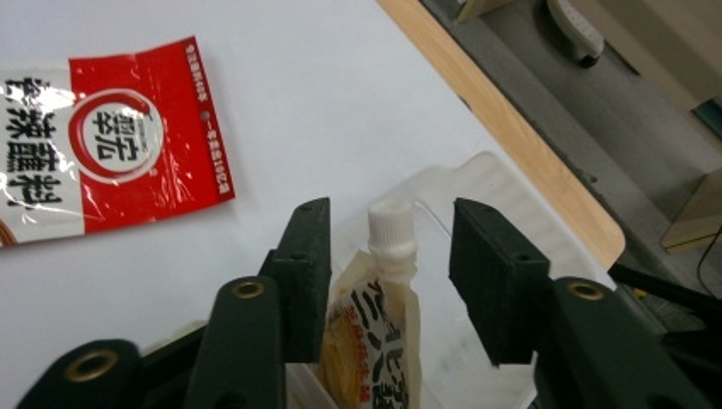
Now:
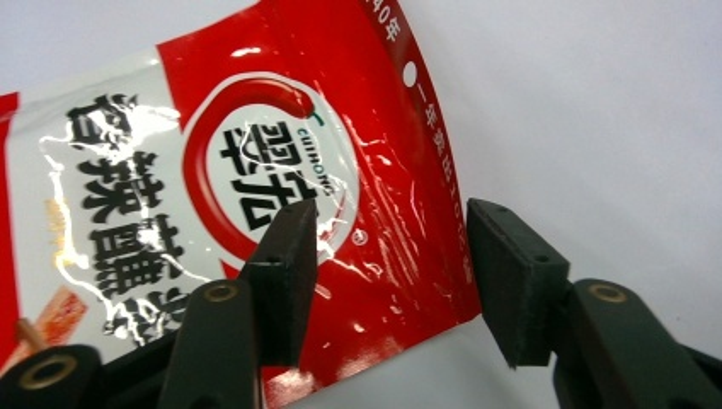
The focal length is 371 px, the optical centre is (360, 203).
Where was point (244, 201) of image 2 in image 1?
[99, 146]
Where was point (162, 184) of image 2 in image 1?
[55, 129]
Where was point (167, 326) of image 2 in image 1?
[42, 190]
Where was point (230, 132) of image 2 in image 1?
[101, 113]
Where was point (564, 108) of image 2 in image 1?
[277, 141]
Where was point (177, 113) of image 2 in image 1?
[73, 97]
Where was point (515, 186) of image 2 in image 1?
[239, 169]
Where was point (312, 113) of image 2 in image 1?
[148, 113]
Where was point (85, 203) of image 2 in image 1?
[8, 128]
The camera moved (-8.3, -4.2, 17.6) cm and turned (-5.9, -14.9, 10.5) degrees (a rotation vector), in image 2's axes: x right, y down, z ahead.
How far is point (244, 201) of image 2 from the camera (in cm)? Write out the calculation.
Same point in image 1: (99, 146)
Lens distortion: small
With the camera's turn undone = (99, 146) rotated by (5.9, 14.9, -10.5) degrees = (212, 151)
Shift in y = 151 - 201 = -50 px
Pixels from centre = 151 - 203 = -52 px
Depth = (focal length × move down - pixels from centre × move ahead) / shift = (371 × (-4.2) - (-52) × 17.6) / (-50) = (-1558.2 - (-915.2)) / (-50) = -643 / (-50) = 12.9 cm
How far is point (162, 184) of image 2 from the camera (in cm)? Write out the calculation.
Same point in image 1: (55, 129)
Lens distortion: small
With the camera's turn undone = (55, 129) rotated by (5.9, 14.9, -10.5) degrees = (177, 145)
Shift in y = 145 - 184 = -39 px
Pixels from centre = 145 - 203 = -58 px
Depth = (focal length × move down - pixels from centre × move ahead) / shift = (371 × (-4.2) - (-58) × 17.6) / (-39) = (-1558.2 - (-1020.8)) / (-39) = -537.4 / (-39) = 13.8 cm
